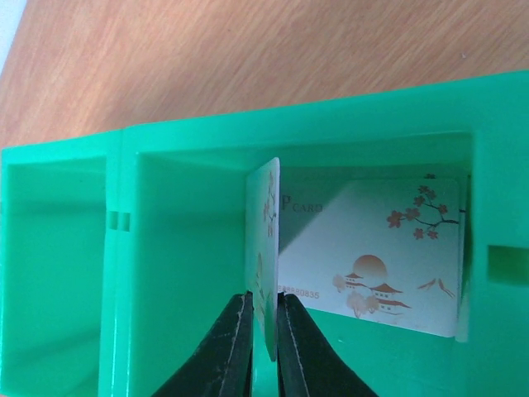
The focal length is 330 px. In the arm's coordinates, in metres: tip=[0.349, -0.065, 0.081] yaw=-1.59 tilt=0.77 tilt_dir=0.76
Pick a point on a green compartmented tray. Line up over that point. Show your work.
Green compartmented tray: at (124, 221)
Where the gripper would land: (325, 285)
Gap right in the picture ≈ -0.051 m
Gap up in the picture ≈ 0.026 m
Picture right, in the arm's axes = (cos(yaw), sin(yaw)) = (cos(-1.59), sin(-1.59)) = (-0.019, -1.000)
Picture up, in the arm's axes = (-sin(yaw), cos(yaw)) = (1.000, -0.019)
Move = gap right × picture right + gap up × picture up = -0.051 × (-0.019, -1.000) + 0.026 × (1.000, -0.019) = (0.027, 0.051) m
Target = tip + move = (0.349, -0.065) + (0.027, 0.051) = (0.376, -0.014) m
Length of the move = √(0.027² + 0.051²) = 0.058 m
Lined up to begin with (within 0.02 m)? 0.058 ≥ 0.02, so no
